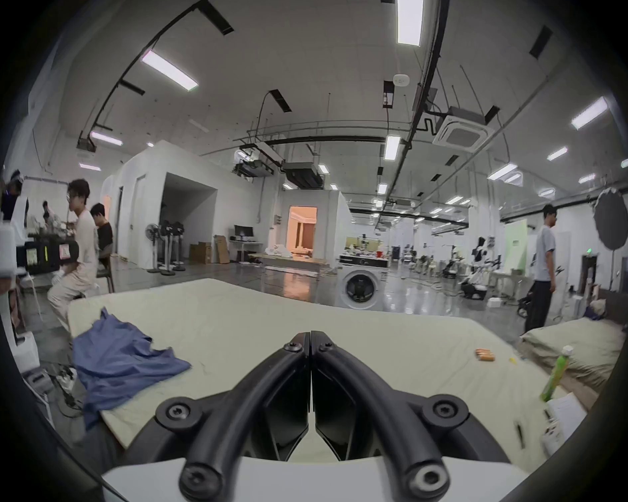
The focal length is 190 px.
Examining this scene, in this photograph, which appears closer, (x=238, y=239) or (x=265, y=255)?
(x=265, y=255)

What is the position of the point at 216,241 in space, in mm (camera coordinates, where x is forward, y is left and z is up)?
(5459, 3078, 316)

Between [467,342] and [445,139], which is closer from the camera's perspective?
[467,342]

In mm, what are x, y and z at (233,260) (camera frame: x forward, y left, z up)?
(6302, 2839, -328)

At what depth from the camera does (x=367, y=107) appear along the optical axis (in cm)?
464.8

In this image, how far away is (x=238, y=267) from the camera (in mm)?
5374

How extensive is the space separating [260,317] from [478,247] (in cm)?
520.1

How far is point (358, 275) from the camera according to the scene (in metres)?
2.23

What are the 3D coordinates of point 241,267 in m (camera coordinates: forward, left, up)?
(5.569, 2.239, -0.503)

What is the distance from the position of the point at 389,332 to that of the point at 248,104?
280.26 inches

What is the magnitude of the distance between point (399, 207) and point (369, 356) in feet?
28.40

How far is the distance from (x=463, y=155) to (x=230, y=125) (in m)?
9.64

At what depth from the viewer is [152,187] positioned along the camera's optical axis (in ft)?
10.46

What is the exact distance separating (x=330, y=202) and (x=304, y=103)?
3.79 meters

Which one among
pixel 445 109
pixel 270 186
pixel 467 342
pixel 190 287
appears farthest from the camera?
pixel 270 186

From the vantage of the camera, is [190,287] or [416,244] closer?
[190,287]

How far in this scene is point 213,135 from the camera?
6567 millimetres

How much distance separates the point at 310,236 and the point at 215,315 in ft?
22.90

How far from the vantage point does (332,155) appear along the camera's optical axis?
327.27 inches

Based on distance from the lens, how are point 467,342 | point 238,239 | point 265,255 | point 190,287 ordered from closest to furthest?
point 467,342 < point 190,287 < point 265,255 < point 238,239

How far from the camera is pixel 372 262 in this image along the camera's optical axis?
2.13 metres

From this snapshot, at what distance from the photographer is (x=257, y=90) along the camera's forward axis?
4.20 m
